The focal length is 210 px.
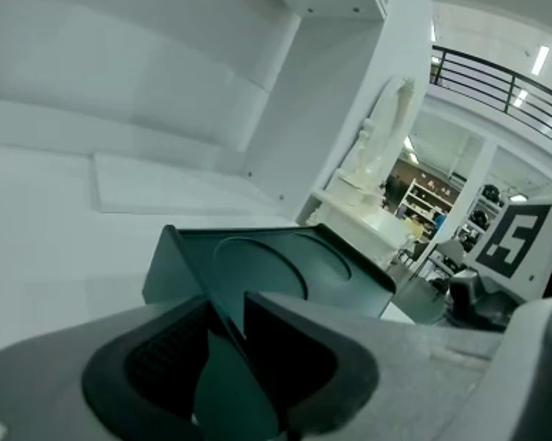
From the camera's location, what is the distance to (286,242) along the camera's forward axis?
0.234 m

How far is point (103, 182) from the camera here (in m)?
0.244

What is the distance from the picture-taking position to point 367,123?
104.7cm

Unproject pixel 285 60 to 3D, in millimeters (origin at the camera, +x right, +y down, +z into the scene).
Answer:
(46, -438, 504)

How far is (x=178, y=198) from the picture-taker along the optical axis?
327 millimetres

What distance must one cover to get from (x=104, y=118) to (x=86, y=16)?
201mm

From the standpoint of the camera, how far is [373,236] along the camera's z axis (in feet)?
3.098

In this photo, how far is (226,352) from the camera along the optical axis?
11.0cm

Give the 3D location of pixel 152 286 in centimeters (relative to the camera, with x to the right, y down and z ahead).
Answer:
(-9.4, 5.6, 15.0)

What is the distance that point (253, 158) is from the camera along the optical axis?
1.954ft

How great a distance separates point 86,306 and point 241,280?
131 mm

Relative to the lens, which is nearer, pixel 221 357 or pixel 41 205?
pixel 221 357

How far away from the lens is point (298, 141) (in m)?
0.509

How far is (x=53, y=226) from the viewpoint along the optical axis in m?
0.154

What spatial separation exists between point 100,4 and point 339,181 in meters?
1.137

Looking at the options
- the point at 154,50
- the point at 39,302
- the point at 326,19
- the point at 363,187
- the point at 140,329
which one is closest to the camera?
the point at 140,329

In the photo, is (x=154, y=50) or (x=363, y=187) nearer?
(x=154, y=50)

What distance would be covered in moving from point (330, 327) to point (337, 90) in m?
0.500

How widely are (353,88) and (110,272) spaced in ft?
1.749

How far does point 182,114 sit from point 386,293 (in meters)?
0.502

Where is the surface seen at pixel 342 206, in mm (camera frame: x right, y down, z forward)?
(311, -59, 1022)

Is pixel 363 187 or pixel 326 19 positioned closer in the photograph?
pixel 326 19

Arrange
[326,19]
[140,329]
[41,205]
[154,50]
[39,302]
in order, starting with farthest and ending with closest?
[326,19], [154,50], [41,205], [39,302], [140,329]
